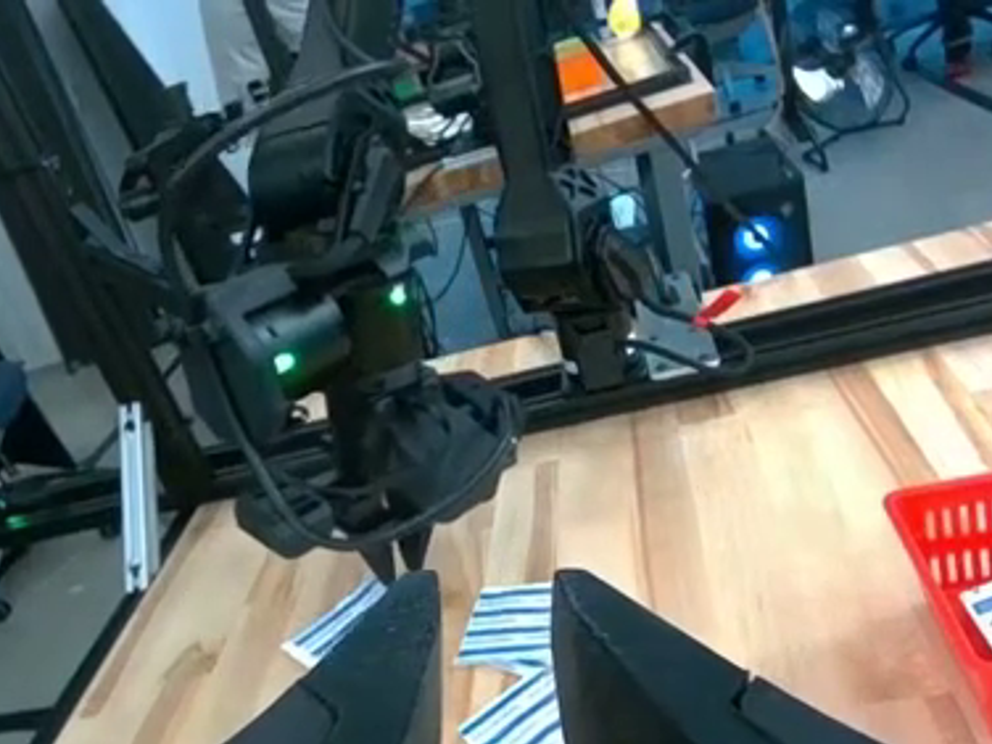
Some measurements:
From the jaws, how far left or right is the red basket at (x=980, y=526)?
A. 24.2 centimeters right B. 24.2 centimeters left
Answer: A
Please estimate how far the striped packet at (x=505, y=637) lies ahead of the gripper tips along its pointing axis.
A. 32.7 centimeters B. 342.9 centimeters C. 156.7 centimeters D. 71.6 centimeters
Answer: A
How much approach distance remains between the fingertips and the blue-striped packet at (x=510, y=734)?
A. 12.8 centimeters B. 25.6 centimeters C. 3.2 centimeters D. 6.4 centimeters
Answer: B
